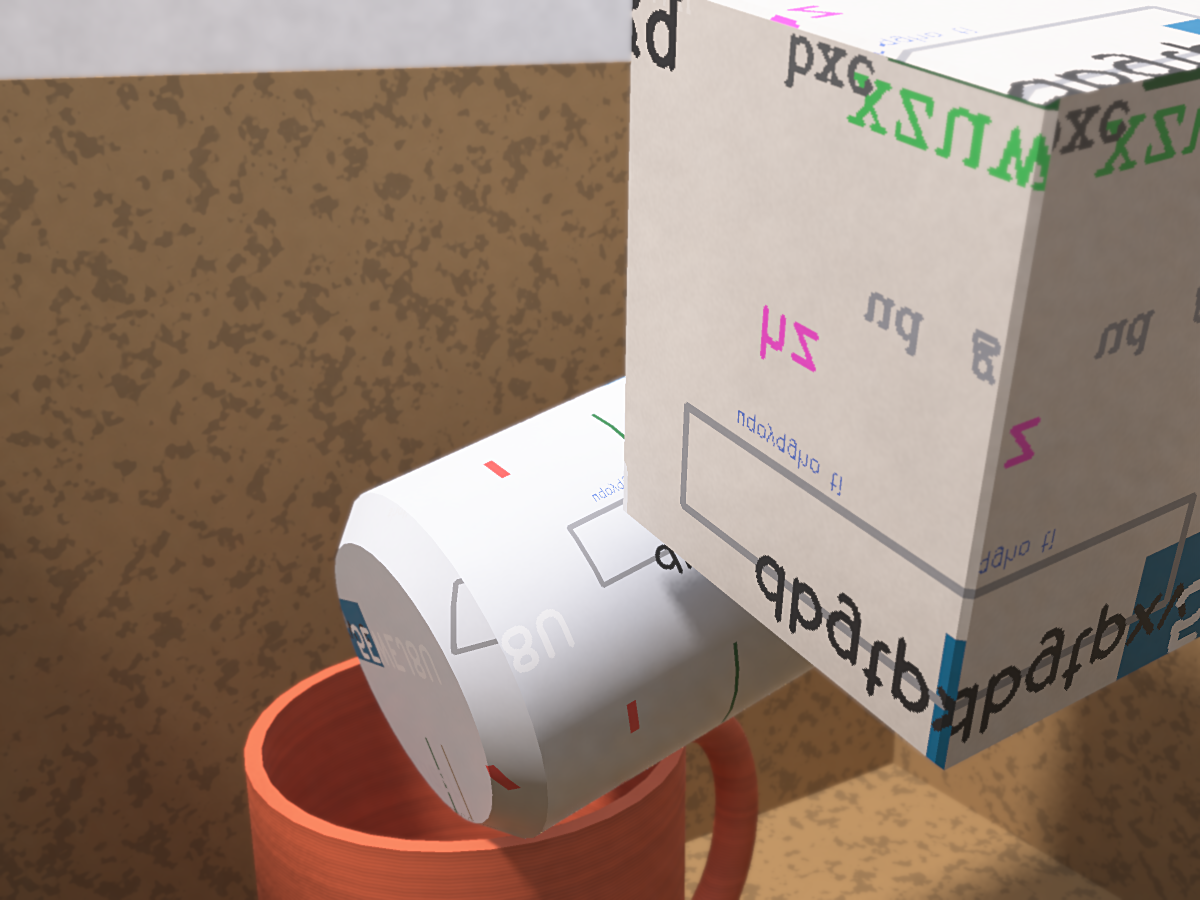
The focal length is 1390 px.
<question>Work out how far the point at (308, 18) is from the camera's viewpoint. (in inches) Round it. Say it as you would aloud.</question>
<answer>Ninety-three inches.</answer>
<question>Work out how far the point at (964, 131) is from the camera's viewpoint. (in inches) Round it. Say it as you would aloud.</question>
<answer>Five inches.</answer>
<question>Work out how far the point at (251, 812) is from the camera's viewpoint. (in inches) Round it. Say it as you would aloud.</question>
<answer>Ten inches.</answer>
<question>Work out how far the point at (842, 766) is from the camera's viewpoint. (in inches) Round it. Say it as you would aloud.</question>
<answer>Seventeen inches.</answer>
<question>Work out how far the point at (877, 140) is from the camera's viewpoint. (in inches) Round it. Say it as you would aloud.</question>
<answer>Five inches.</answer>
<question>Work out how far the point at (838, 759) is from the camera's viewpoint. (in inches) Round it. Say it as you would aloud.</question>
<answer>Seventeen inches.</answer>
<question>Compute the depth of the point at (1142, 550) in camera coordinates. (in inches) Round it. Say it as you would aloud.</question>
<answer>Six inches.</answer>
